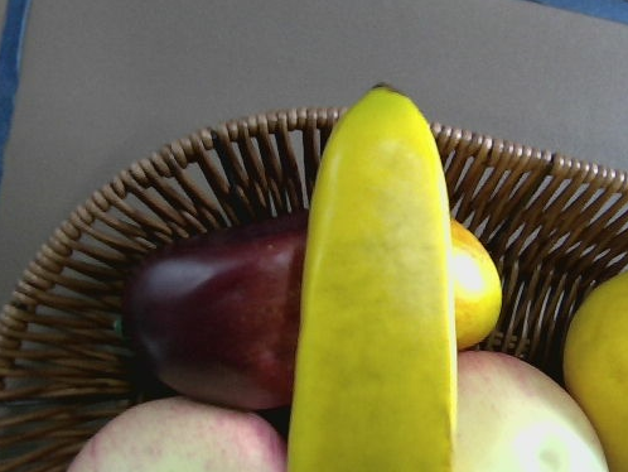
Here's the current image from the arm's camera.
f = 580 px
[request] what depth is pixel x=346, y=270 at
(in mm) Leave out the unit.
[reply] 136
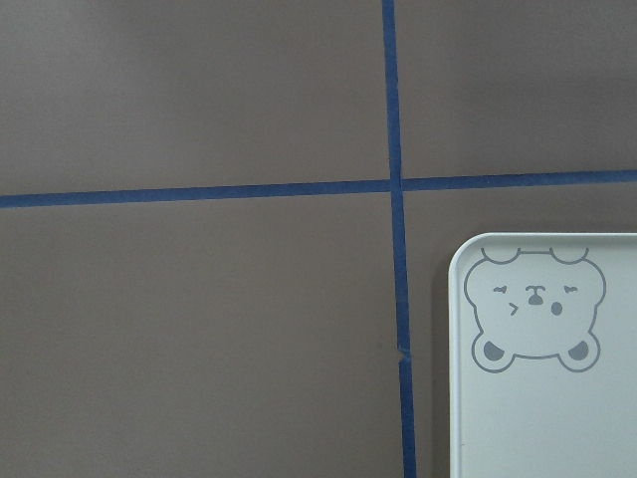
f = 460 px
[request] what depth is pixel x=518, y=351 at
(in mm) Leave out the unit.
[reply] 368
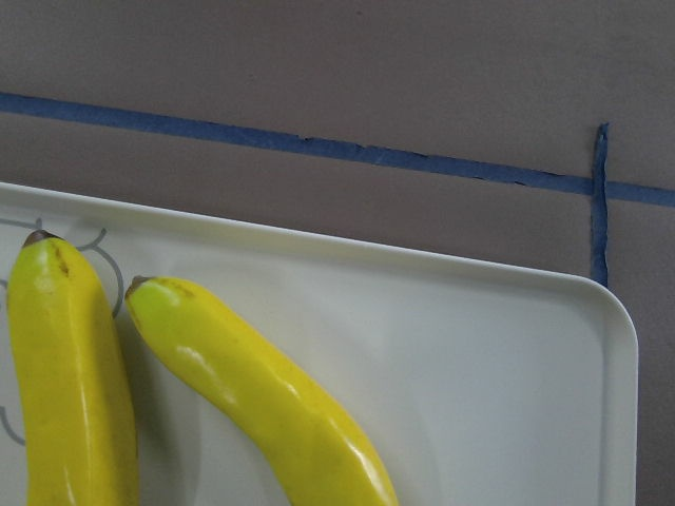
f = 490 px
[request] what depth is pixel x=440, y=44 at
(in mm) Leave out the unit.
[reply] 274
